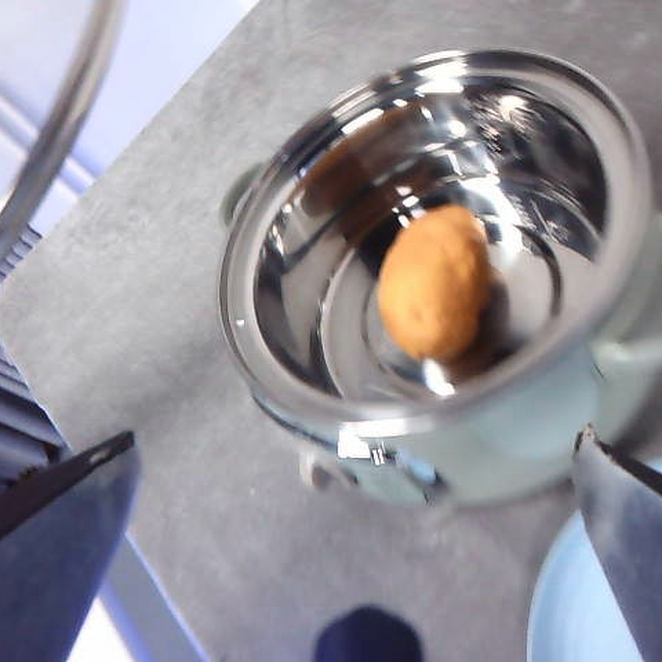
[INFO] length estimate for the potato seen at (435, 282): 9 centimetres
[INFO] the potato seen at (435, 282) span across: 7 centimetres
